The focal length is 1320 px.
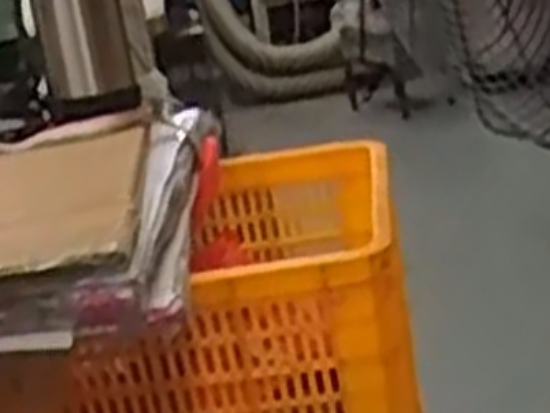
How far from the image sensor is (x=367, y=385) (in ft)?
4.778

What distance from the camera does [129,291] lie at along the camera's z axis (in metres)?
1.258

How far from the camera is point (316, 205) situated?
1.806m

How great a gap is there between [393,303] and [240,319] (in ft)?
0.564

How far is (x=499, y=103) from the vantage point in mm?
1413

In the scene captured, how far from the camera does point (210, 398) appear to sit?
1.494m

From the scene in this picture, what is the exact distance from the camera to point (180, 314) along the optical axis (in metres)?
1.295

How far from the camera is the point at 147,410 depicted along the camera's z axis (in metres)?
1.506

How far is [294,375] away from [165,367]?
5.71 inches

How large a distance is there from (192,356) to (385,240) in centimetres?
25.7

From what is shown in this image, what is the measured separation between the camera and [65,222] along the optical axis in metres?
1.407

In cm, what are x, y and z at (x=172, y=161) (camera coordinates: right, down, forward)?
(-12.3, -5.4, 162.1)

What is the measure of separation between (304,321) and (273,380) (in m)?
0.083

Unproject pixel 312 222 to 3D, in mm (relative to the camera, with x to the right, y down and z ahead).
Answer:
(52, 22, 1806)

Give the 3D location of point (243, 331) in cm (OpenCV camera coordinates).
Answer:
(-3.4, 13.8, 145.9)

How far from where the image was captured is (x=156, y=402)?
1.503 metres
